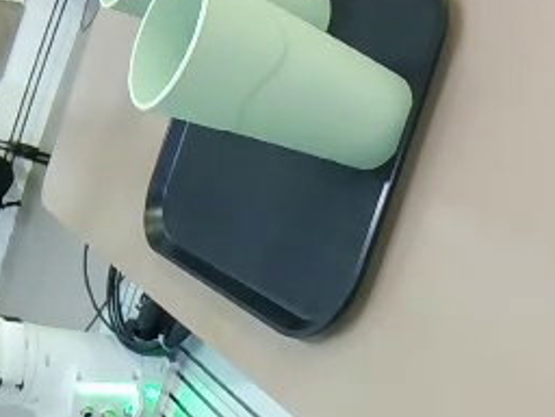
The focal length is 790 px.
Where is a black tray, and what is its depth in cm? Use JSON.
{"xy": [272, 224], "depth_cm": 58.1}
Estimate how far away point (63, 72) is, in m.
4.129
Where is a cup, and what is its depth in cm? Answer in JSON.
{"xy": [224, 61], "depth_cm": 39.1}
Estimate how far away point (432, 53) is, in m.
0.450
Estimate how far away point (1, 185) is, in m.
4.001
